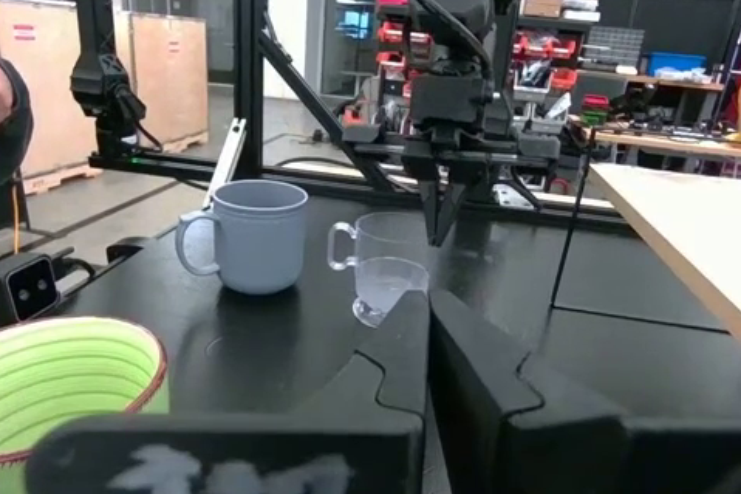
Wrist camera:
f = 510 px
Can you tell me if the green mug at <51, 370> is right or left of the grey-blue mug at <257, 214> in this shot? Return JSON.
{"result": "left"}
Measured from the camera's view, what's the offset of the grey-blue mug at <257, 214> from the handle at <203, 270> in left/right, up/down and forward/back? I need it in centimeters. Count right and up and forward as positive. Return JSON.
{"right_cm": 5.8, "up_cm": 5.1, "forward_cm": -3.3}
How does the green mug at <51, 370> compare with the grey-blue mug at <257, 214> in distance from the camera? Answer farther or closer. Return JSON.
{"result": "closer"}
So the gripper's too far from the green mug at <51, 370> — which way should it move in the image, up or down? Return JSON.
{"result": "down"}
